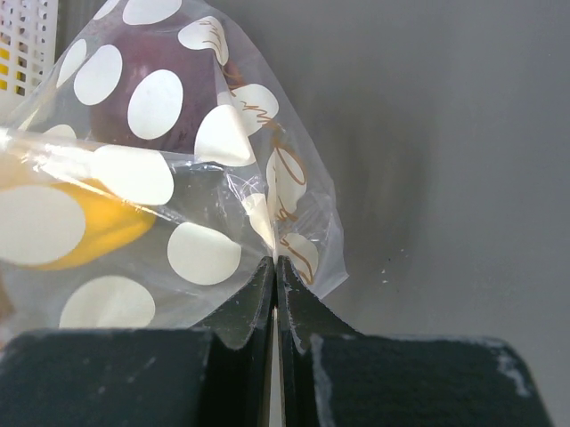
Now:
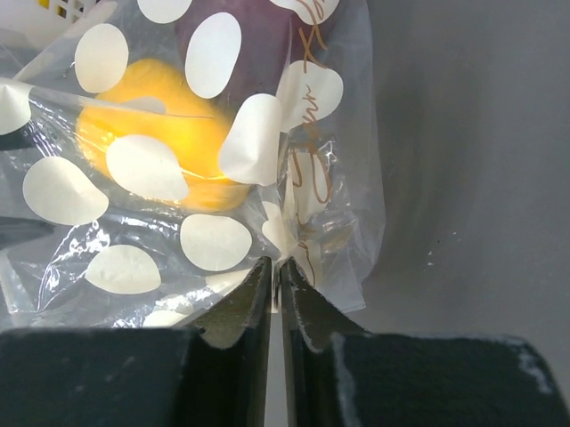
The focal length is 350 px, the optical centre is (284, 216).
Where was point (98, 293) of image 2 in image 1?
hidden
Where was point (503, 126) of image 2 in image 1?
[429, 150]
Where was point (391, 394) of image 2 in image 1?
on the gripper
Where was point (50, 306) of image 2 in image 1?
hidden
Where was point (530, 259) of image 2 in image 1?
[470, 266]
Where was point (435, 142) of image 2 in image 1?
[373, 170]
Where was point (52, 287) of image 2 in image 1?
hidden
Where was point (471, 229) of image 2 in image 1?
[416, 245]
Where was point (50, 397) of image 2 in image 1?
on the gripper
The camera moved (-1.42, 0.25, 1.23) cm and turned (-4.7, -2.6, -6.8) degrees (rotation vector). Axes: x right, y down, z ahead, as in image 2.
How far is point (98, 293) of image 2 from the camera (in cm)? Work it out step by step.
Match in image 1: hidden, so can't triangulate
Depth ≈ 16.1 cm
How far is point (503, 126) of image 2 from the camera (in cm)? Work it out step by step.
Match in image 1: (429, 150)
Lens distortion: small
With the camera's turn undone = (429, 150) rotated by (4.7, 2.6, 6.8) degrees = (460, 138)
Disparity in x = 460 - 503 = -43 px
Pixels from centre = 460 - 284 = 176 px
Depth = (focal length * move right - pixels from centre * move ahead) / disparity = (350 * (-1.42) - 176 * 1.23) / (-43) = (-497 - 216.48) / (-43) = -713.48 / (-43) = 16.6 cm
